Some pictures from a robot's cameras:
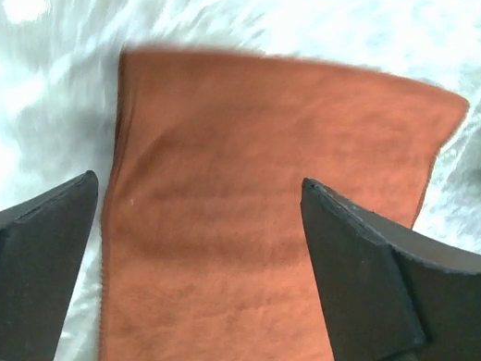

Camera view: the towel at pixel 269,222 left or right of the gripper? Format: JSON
{"value": "right"}

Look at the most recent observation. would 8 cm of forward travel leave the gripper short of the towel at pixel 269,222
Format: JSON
{"value": false}

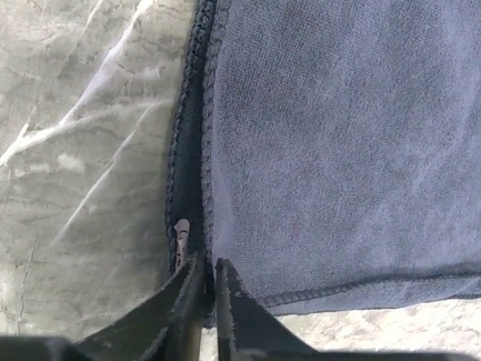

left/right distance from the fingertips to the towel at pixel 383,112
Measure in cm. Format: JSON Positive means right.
{"right_cm": 7.3}

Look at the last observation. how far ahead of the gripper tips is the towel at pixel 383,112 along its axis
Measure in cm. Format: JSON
{"value_cm": 7.5}

